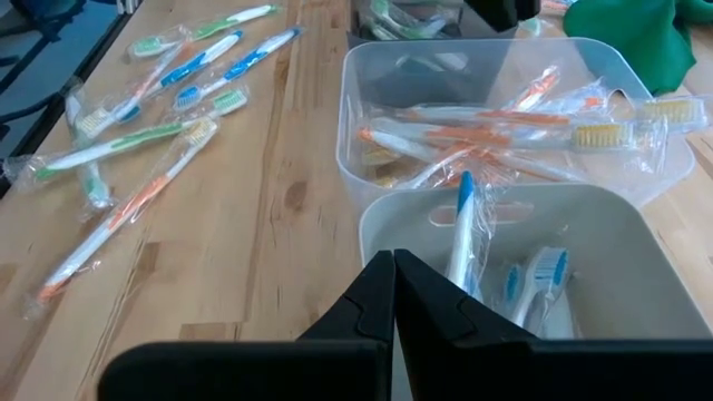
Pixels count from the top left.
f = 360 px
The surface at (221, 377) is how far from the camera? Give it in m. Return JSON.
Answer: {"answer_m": 0.034}
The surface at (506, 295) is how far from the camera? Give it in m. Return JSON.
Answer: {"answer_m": 0.215}
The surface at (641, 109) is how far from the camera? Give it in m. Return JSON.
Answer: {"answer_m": 0.205}
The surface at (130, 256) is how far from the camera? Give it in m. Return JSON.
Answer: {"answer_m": 0.259}
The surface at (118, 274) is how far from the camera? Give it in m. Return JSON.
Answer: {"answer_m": 0.251}
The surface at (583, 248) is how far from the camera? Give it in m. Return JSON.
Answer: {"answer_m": 0.204}
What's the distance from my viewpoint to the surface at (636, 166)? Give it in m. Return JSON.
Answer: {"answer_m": 0.196}
